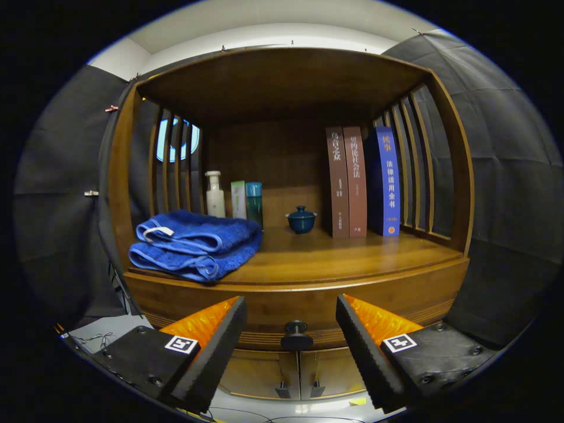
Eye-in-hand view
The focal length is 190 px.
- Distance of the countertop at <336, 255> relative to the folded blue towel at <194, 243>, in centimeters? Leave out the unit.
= 20.7
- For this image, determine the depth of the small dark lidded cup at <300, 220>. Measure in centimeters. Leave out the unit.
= 42.7
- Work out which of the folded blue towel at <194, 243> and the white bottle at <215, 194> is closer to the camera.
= folded blue towel
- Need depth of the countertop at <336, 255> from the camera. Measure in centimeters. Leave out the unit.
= 27.8
